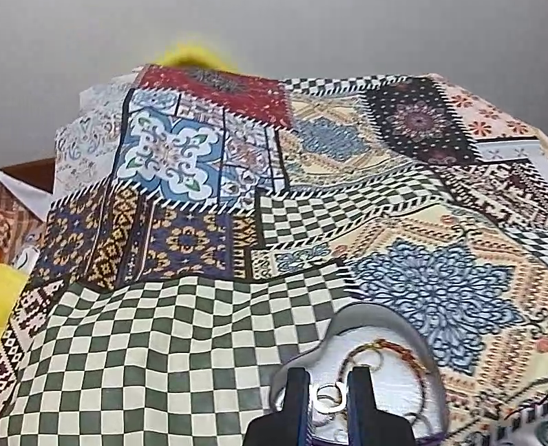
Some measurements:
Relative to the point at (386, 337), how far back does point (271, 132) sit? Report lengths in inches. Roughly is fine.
Looks like 14 in.
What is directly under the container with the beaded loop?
a patchwork cloth
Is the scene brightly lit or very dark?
brightly lit
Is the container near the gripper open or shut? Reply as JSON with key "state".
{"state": "open"}
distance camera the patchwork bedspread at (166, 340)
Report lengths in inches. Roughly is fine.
Estimated at 11 in.
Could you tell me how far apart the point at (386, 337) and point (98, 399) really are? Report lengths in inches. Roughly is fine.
roughly 7 in
